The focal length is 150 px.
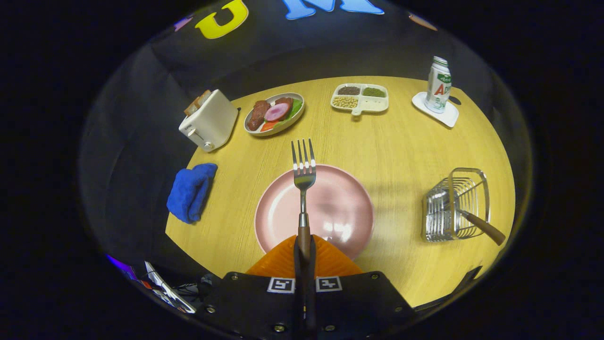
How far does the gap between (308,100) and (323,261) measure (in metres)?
0.499

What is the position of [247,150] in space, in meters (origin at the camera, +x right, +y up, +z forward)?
(-0.160, 0.080, 0.400)

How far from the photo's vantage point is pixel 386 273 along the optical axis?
0.520 ft

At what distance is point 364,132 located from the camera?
315 millimetres

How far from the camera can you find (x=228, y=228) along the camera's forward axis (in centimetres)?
28.4

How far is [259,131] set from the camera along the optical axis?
0.407m

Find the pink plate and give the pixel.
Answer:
[348, 208]

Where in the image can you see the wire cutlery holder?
[455,205]

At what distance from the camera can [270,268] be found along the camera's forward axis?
81 millimetres

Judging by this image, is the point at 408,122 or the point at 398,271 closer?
the point at 398,271

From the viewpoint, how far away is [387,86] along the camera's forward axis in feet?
1.272

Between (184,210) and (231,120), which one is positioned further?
(231,120)

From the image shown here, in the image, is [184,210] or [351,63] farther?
[351,63]

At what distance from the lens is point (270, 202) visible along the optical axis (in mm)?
275

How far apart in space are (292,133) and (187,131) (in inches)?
12.90

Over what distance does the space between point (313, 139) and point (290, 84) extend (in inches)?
16.87

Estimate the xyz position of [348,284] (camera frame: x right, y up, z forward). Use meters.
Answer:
(0.022, -0.063, 0.058)

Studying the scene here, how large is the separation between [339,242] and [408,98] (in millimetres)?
484

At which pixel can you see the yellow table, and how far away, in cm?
[387, 142], 28.2 cm

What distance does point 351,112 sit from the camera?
32.9cm
